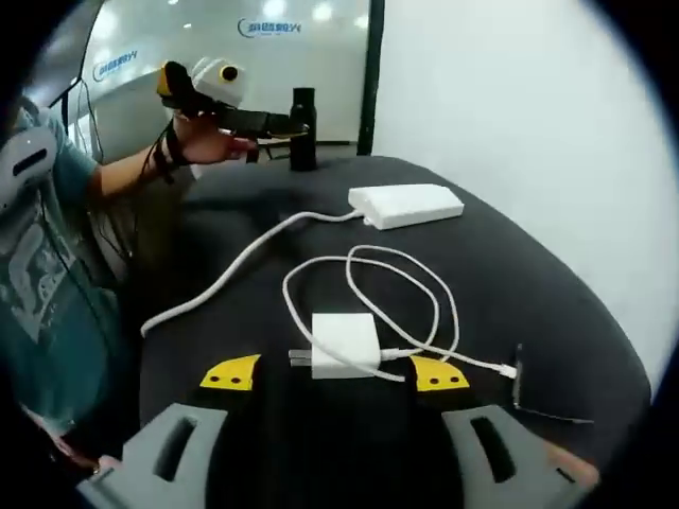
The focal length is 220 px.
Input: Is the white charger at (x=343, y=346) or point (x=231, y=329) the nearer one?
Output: white charger at (x=343, y=346)
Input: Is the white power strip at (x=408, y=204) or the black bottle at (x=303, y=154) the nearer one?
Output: white power strip
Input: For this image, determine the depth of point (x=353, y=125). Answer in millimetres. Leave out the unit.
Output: 895
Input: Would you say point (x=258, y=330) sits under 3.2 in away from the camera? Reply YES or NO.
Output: NO
